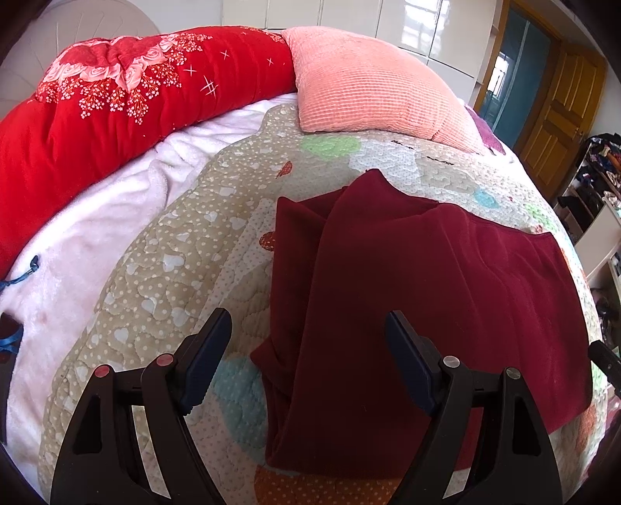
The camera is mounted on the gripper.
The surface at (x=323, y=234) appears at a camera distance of 0.16 m.
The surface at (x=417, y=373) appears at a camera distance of 0.07 m.
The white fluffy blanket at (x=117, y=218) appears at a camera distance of 0.21 m.
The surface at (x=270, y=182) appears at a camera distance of 0.25 m.
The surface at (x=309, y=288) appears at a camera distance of 0.15 m.
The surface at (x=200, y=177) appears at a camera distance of 0.23 m.
